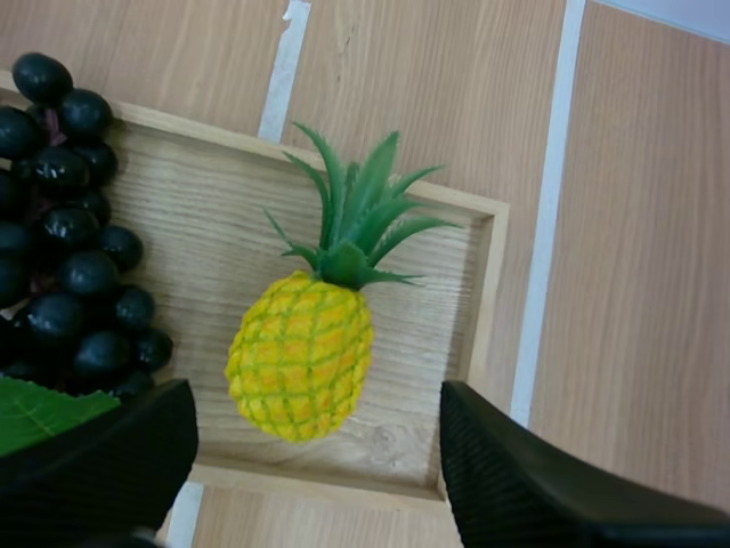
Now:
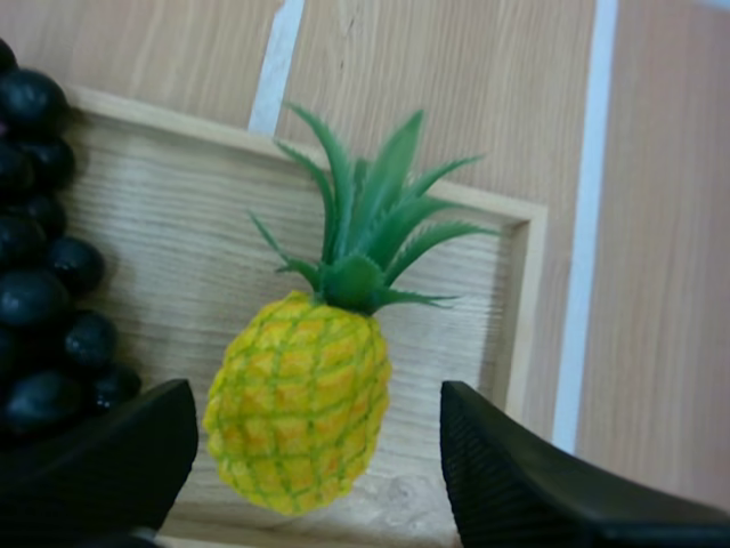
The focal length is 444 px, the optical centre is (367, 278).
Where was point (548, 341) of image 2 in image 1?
[510, 317]
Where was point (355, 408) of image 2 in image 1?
[344, 360]
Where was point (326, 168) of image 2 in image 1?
[323, 170]
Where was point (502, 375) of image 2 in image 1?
[468, 342]
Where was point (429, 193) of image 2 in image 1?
[408, 192]
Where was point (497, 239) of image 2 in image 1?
[468, 230]
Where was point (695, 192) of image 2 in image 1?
[643, 190]
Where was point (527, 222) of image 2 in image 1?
[492, 216]
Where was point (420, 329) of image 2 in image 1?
[401, 304]
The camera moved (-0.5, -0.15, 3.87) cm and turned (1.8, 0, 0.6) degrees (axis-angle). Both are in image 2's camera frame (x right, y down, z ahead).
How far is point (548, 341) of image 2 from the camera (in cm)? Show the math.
Match in image 1: (510, 317)
Lens distortion: small
Corrected for the turn = (510, 317) rotated by (-1.8, 0, -0.6) degrees = (511, 330)
Disparity in x = 511 - 548 = -37 px
Pixels from centre = 511 - 367 = 144 px
Depth = (focal length · move right - pixels from centre · move ahead) / disparity = (444 · (-0.5) - 144 · 3.87) / (-37) = (-222 - 557.28) / (-37) = -779.28 / (-37) = 21.1 cm
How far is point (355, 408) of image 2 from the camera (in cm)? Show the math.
Match in image 1: (344, 360)
Lens distortion: small
Corrected for the turn = (344, 360) rotated by (-1.8, 0, -0.6) degrees = (345, 375)
Disparity in y = 375 - 408 = -33 px
Pixels from centre = 375 - 278 = 97 px
Depth = (focal length · move down - pixels from centre · move ahead) / disparity = (444 · (-0.15) - 97 · 3.87) / (-33) = (-66.6 - 375.39) / (-33) = -441.99 / (-33) = 13.4 cm
